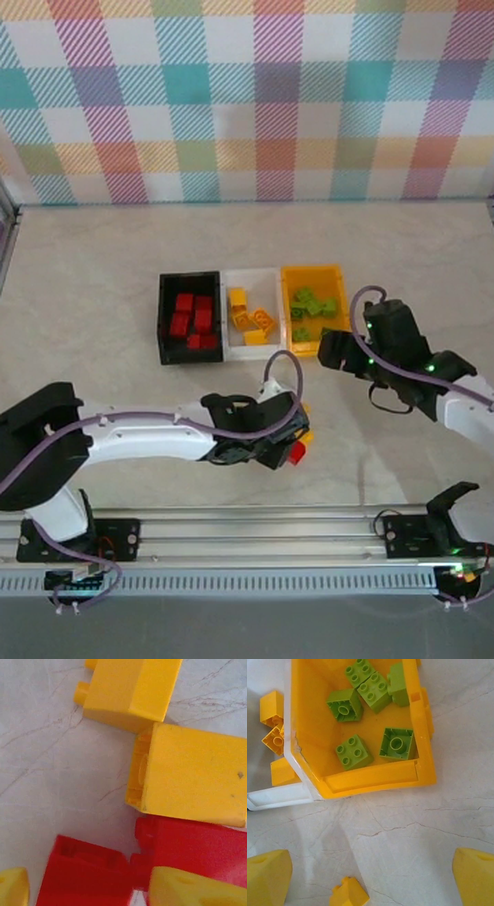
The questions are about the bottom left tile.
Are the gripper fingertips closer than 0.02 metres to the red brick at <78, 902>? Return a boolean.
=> True
